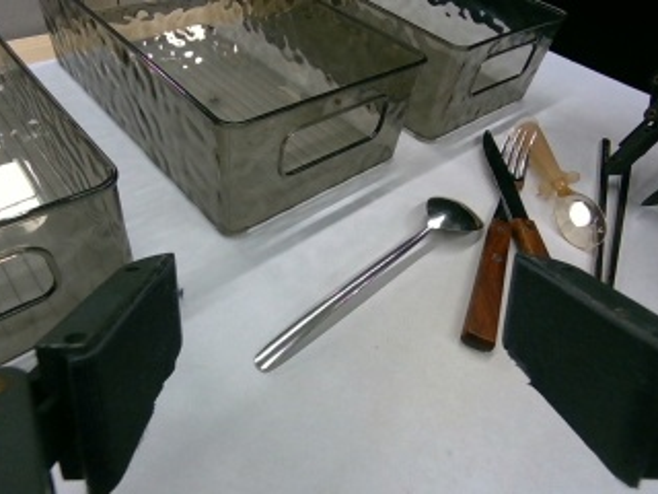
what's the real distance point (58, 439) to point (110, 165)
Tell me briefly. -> The 3D distance between point (58, 439) and point (110, 165) comes to 5.2 in.
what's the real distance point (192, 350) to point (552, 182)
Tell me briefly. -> The 3D distance between point (192, 350) and point (552, 182) comes to 10.6 in.
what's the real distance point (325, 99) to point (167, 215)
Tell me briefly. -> The 3D distance between point (325, 99) and point (167, 215) comes to 4.5 in.
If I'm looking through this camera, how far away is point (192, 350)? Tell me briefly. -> Seen from the camera, point (192, 350) lies at a depth of 8.1 in.
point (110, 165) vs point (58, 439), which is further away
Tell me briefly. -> Measured from the camera, the farther of point (110, 165) and point (58, 439) is point (110, 165).
